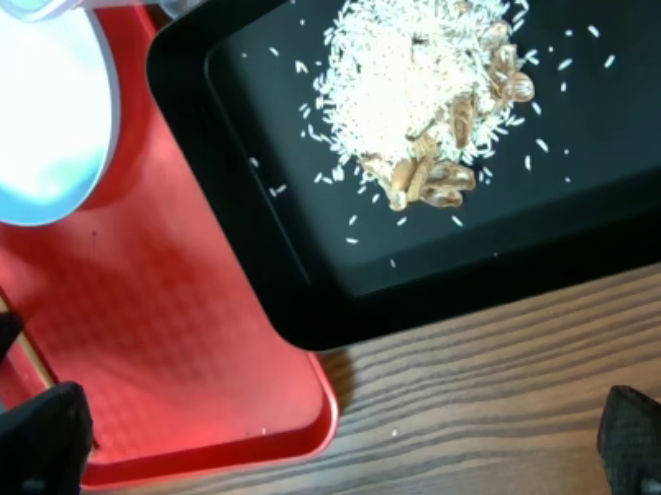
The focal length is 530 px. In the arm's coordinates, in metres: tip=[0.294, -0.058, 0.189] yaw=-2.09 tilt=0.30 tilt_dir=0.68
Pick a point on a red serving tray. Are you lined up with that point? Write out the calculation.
Red serving tray: at (122, 281)
Where the gripper would land: (452, 169)
Offset right in the picture ~ -0.223 m
Offset up in the picture ~ -0.100 m
Picture right, in the arm's axes = (cos(yaw), sin(yaw)) = (cos(-2.09), sin(-2.09)) = (-0.496, -0.868)
Picture up, in the arm's axes = (-sin(yaw), cos(yaw)) = (0.868, -0.496)
Move = offset right * picture right + offset up * picture up = -0.223 * (-0.496, -0.868) + (-0.100) * (0.868, -0.496) = (0.024, 0.243) m
Target = tip + move = (0.294, -0.058) + (0.024, 0.243) = (0.318, 0.185) m
Length of the move = sqrt(0.024**2 + 0.243**2) = 0.244 m
Lined up (within 0.02 m)? 0.244 >= 0.02, so no
